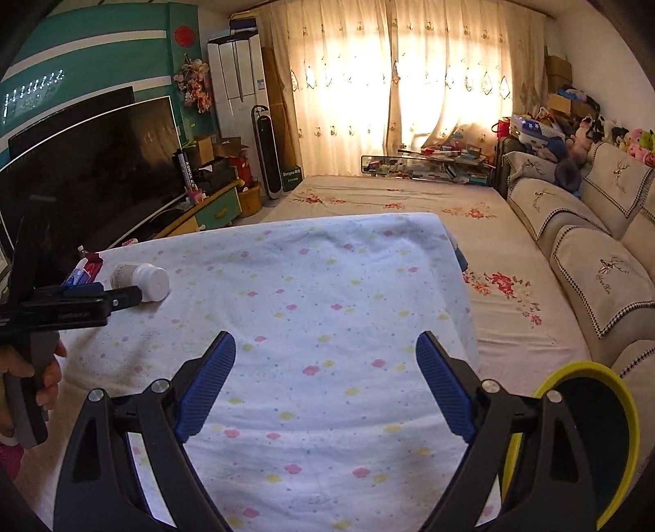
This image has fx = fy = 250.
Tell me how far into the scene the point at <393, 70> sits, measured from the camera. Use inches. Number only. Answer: 70
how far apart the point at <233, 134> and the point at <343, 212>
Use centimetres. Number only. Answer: 140
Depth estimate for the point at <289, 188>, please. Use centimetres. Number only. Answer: 241
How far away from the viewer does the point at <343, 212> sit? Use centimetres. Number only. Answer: 158
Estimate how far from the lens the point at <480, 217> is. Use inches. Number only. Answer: 54
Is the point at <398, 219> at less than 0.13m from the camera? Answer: no
